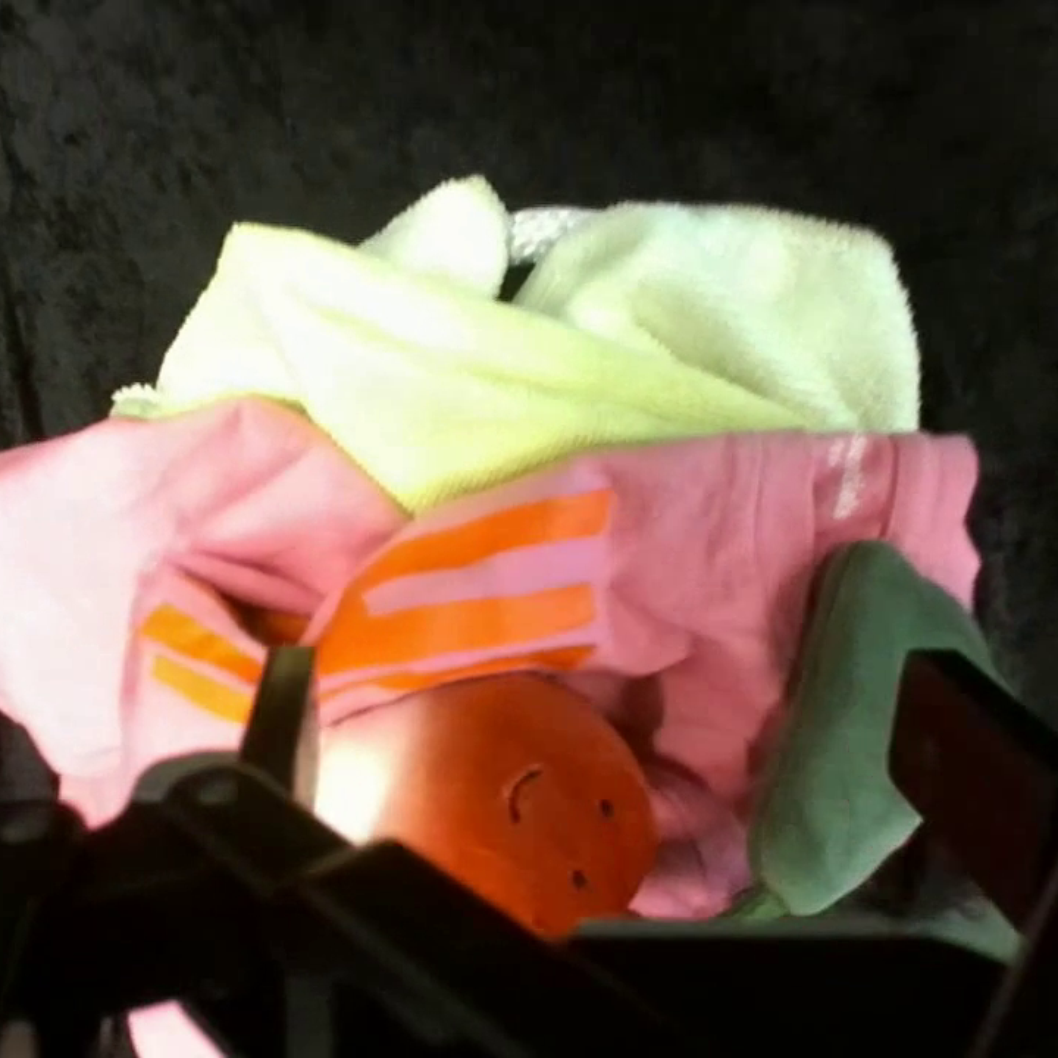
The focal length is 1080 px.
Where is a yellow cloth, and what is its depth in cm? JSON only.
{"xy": [478, 369], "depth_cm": 23.4}
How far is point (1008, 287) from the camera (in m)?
0.283
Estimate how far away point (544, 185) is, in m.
0.291
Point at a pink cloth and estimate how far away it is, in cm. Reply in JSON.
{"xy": [741, 516], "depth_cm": 22.8}
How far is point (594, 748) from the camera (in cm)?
21.6
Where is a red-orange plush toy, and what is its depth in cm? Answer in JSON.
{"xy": [492, 794], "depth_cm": 20.3}
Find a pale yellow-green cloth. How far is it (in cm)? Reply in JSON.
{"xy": [741, 300], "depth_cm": 26.1}
